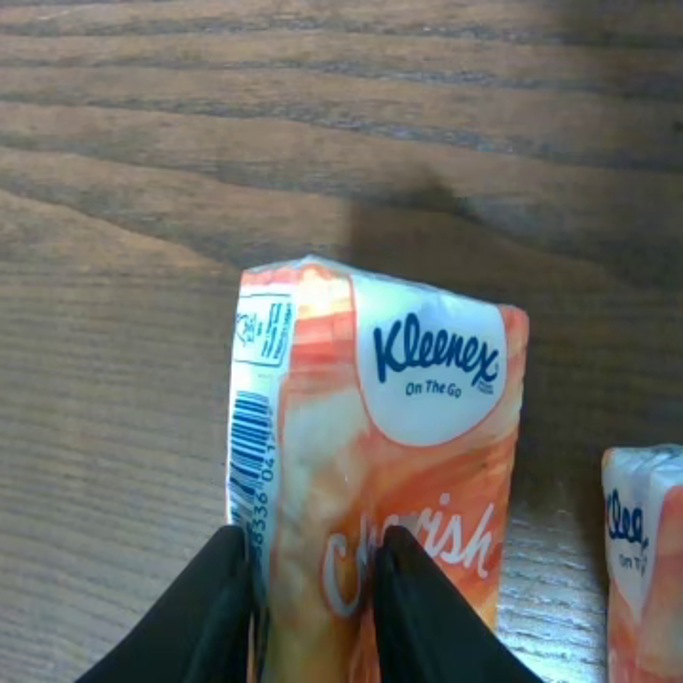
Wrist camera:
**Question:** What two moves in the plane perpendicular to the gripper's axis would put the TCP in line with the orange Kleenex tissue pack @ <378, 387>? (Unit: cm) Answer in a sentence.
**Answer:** To center the orange Kleenex tissue pack @ <378, 387> on the tool axis, the gripper moves 1.2 cm to the right and 2.6 cm up.

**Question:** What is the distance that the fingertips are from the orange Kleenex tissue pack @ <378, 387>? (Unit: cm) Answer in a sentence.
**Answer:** Distance from the claw tips to the orange Kleenex tissue pack @ <378, 387> is estimated at 3.0 cm.

